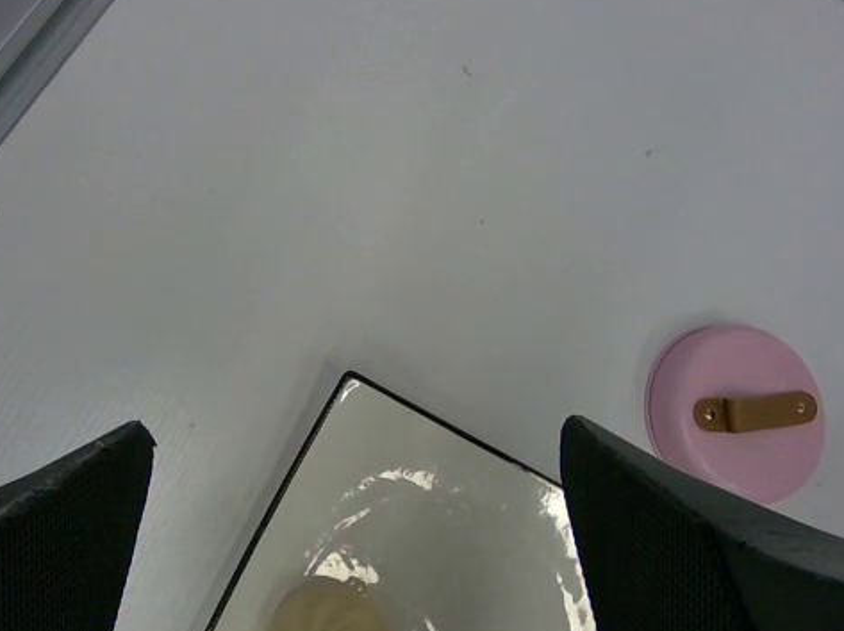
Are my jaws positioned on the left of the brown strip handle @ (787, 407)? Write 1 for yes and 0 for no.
1

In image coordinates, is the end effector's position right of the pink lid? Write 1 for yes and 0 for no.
0

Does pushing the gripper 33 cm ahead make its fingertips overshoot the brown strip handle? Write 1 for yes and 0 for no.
1

